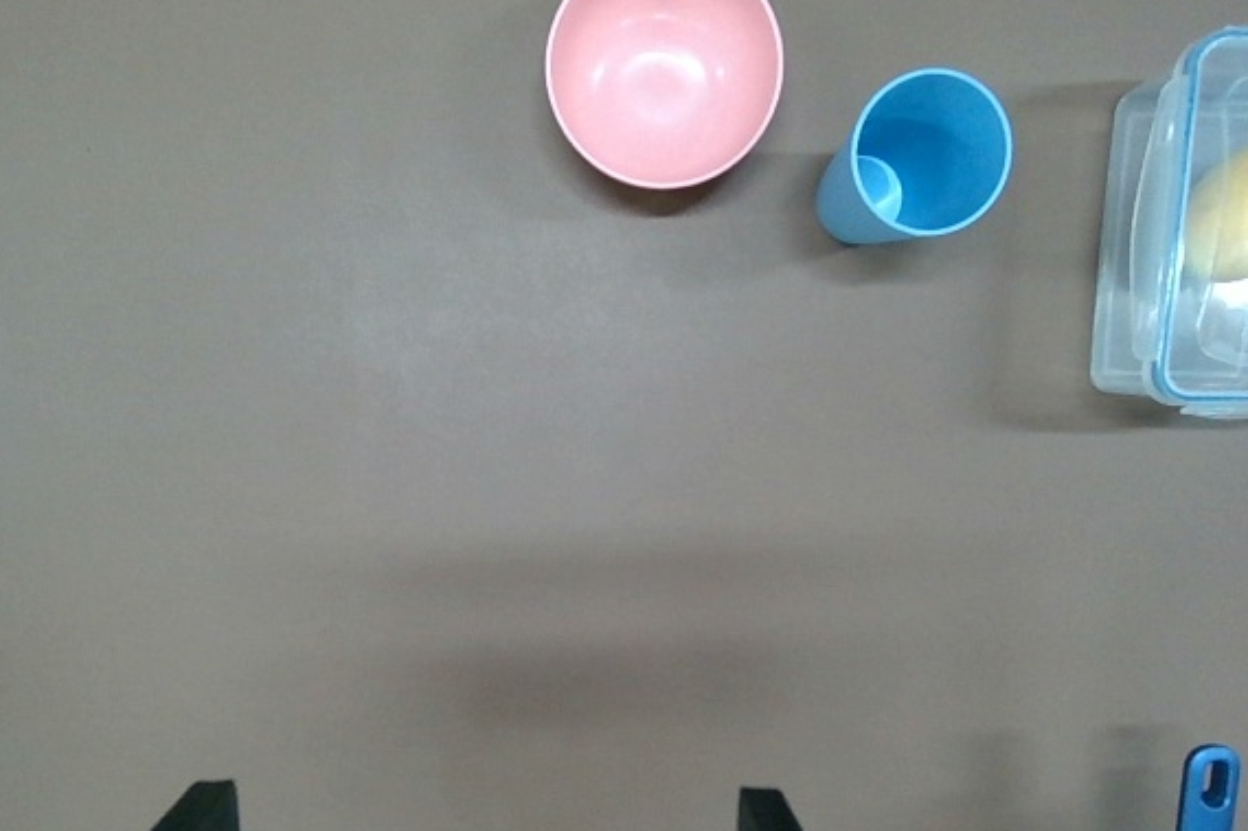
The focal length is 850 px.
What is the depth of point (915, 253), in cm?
54.1
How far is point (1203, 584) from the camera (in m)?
0.566
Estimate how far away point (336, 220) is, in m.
0.539
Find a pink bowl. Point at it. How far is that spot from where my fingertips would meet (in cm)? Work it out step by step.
Where the fingertips would meet: at (495, 805), depth ≈ 16.4 cm
Pink bowl: at (665, 55), depth ≈ 51.3 cm
Forward = object depth - fingertip depth = 51.3 - 16.4 = 34.9 cm
Right of the fingertips ≈ 8.0 cm
Down from the fingertips ≈ -32.8 cm
Straight-line distance = √(forward² + right² + down²) = √(34.9² + 8.0² + (-32.8)²) = 48.6 cm
